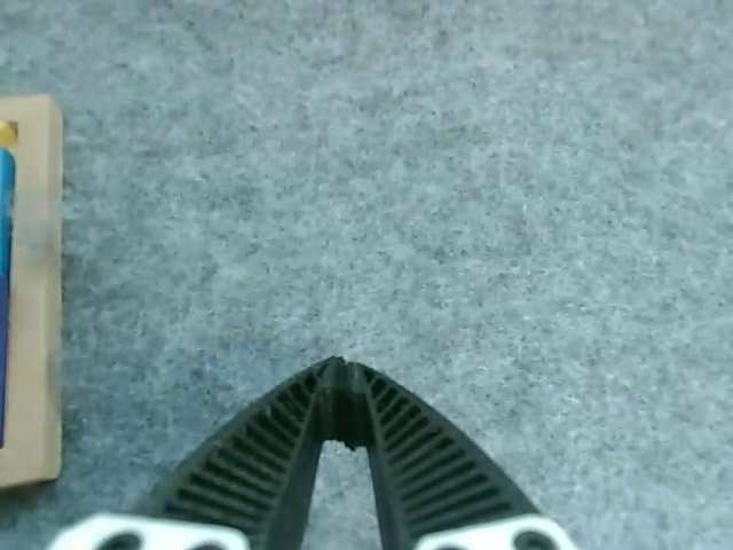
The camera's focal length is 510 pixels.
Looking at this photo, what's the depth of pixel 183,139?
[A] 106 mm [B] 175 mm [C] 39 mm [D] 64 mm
B
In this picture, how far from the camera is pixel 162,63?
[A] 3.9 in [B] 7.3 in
B
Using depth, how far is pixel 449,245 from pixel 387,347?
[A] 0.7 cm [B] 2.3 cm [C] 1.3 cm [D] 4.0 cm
D
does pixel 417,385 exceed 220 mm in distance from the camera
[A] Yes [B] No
B
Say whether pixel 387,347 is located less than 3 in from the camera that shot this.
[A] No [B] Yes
A
